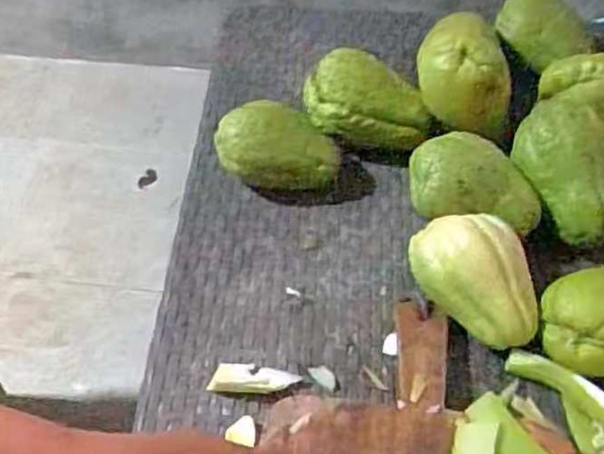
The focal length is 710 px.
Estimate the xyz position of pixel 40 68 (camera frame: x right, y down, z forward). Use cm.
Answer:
(-68.1, -41.2, 185.4)

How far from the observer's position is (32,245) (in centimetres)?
151.6

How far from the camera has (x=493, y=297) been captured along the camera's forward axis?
0.556 m

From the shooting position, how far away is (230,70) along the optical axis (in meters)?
0.816

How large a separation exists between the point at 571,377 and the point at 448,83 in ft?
0.936

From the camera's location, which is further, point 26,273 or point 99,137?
point 99,137

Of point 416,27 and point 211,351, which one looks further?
point 416,27

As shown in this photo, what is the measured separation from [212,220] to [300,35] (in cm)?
30.0

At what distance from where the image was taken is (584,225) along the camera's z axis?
63.1cm

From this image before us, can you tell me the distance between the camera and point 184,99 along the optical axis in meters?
1.798

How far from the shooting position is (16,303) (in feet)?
4.594

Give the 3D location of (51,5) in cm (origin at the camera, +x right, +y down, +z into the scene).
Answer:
(-62.0, -54.8, 176.2)

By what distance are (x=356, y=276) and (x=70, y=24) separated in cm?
143.0

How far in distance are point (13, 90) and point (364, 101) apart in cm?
139.5

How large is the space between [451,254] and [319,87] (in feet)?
0.771

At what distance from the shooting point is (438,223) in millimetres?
597

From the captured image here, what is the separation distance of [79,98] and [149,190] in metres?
0.369

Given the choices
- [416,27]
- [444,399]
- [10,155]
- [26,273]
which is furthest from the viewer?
[10,155]

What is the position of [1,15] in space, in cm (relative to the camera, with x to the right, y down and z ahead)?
(-76.6, -53.8, 181.1)

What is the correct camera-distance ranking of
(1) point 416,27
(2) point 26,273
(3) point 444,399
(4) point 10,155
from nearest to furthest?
(3) point 444,399
(1) point 416,27
(2) point 26,273
(4) point 10,155

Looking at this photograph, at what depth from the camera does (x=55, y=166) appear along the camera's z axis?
1.657 m

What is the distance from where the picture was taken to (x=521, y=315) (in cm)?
56.4
